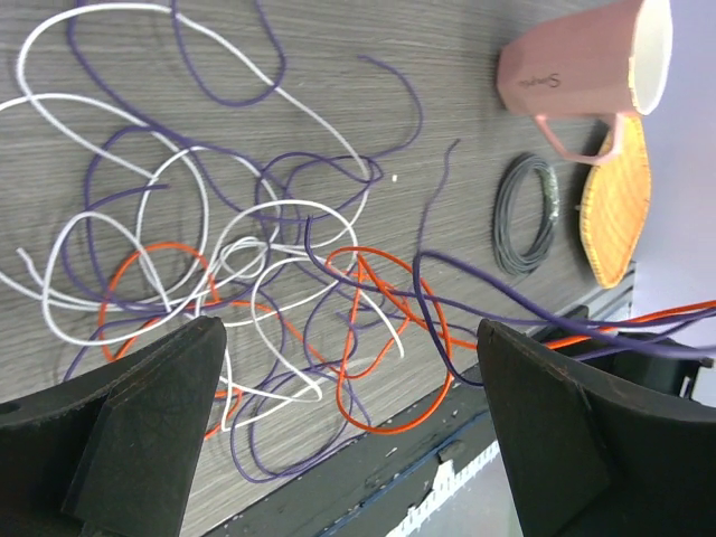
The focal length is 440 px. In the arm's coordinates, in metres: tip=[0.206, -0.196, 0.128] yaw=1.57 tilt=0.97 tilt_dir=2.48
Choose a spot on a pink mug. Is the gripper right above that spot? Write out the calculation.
Pink mug: at (597, 62)
Going straight down, the gripper lands at: (209, 279)
Error right in the image ≈ 0.249 m
Error up in the image ≈ 0.137 m
Image right, in the arm's axes = (cos(yaw), sin(yaw)) = (cos(1.57), sin(1.57)) = (0.001, 1.000)
Image up, in the arm's axes = (-sin(yaw), cos(yaw)) = (-1.000, 0.001)
Move = error right * image right + error up * image up = 0.249 * (0.001, 1.000) + 0.137 * (-1.000, 0.001) = (-0.137, 0.249) m
New position = tip + move = (0.206, -0.196) + (-0.137, 0.249) = (0.069, 0.053) m
Length of the move = sqrt((-0.137)^2 + 0.249^2) = 0.284 m
Lined up (within 0.02 m)? 0.284 >= 0.02, so no
